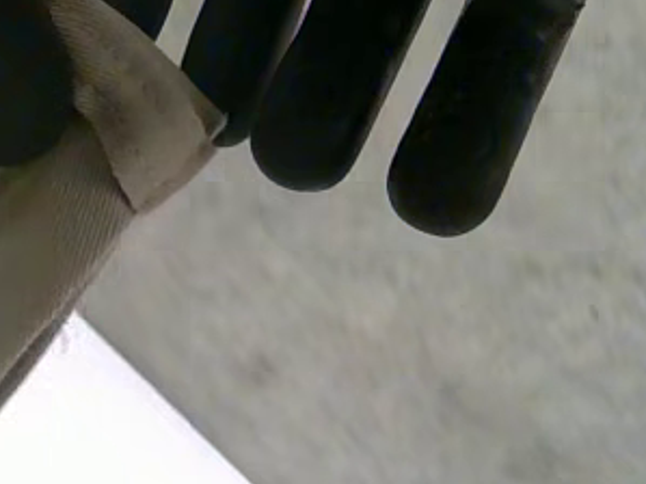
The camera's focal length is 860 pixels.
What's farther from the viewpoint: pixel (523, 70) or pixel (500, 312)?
pixel (500, 312)

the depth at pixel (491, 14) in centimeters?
approx. 11.9 cm

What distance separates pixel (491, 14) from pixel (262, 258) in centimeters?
approx. 54.5 cm

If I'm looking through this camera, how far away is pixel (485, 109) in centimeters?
approx. 11.7 cm

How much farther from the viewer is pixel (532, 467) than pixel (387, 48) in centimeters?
approx. 49.4 cm

